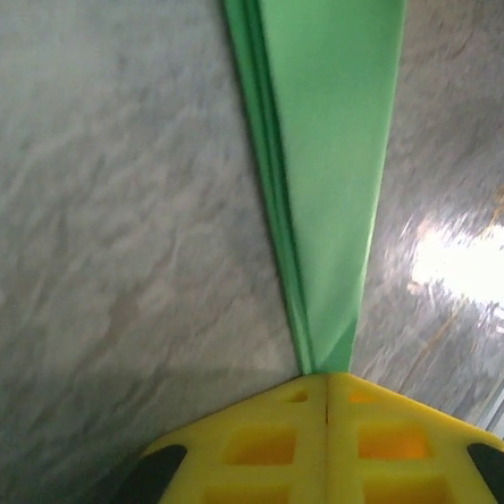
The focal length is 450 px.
How far does the paper at pixel 329,152 sit from the gripper fingertips? A rough figure will do.
51mm
